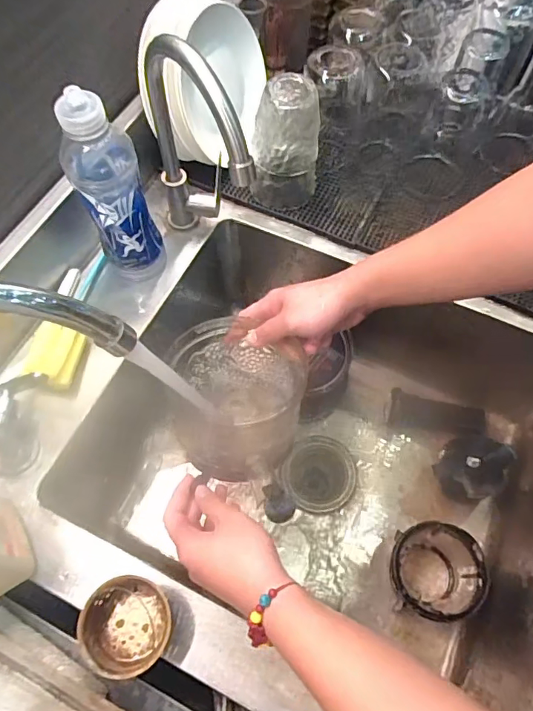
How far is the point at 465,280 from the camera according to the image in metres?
0.42

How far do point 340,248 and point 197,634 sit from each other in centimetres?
45.0

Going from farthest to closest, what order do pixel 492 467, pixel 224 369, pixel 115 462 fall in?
pixel 115 462 > pixel 492 467 > pixel 224 369

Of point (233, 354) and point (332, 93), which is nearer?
point (233, 354)

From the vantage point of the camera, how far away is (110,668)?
39.4 cm

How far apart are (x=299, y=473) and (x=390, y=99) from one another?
0.57 metres

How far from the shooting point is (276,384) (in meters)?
0.53

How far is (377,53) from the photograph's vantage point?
1.846 ft

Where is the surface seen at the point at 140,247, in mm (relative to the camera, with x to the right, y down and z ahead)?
(-143, -122, 555)

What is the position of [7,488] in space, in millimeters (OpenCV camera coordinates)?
(-256, 132, 486)

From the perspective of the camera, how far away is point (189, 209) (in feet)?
1.99

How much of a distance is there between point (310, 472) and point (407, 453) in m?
0.16

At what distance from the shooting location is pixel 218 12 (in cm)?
59.0

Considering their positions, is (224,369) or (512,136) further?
(512,136)

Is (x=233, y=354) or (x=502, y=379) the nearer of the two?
(x=233, y=354)

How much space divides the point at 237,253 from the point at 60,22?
33.1cm

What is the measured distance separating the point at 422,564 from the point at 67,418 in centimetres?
48.9

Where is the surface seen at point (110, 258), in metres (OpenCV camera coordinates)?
(-0.181, -0.113, 0.570)

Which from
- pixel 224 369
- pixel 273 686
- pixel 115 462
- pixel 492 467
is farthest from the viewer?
pixel 115 462

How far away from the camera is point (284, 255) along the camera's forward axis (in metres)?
0.66

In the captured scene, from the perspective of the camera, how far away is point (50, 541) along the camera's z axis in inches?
18.32

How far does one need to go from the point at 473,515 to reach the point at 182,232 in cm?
55.6

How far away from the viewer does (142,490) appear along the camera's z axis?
2.310 feet
